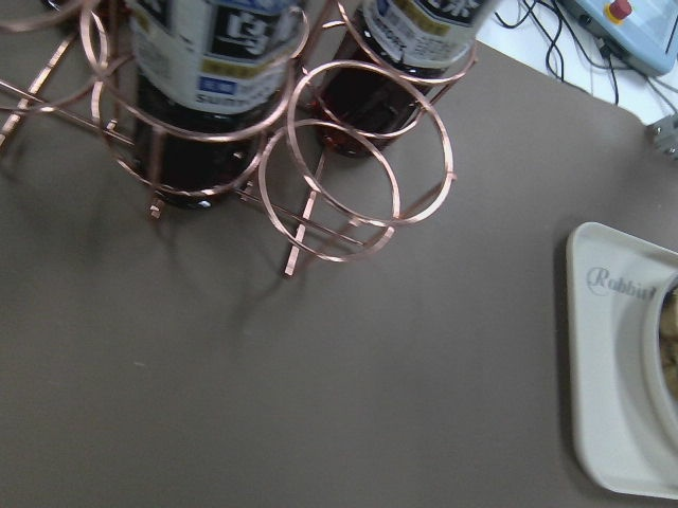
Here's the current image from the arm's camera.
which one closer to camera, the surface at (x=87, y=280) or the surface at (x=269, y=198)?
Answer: the surface at (x=87, y=280)
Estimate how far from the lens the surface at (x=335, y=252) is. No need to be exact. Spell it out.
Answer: three hundred forty-three millimetres
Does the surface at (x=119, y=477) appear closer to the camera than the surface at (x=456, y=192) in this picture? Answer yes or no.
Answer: yes
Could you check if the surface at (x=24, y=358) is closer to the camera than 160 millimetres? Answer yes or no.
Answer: no
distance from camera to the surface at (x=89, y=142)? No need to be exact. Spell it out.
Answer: two hundred ninety-eight millimetres
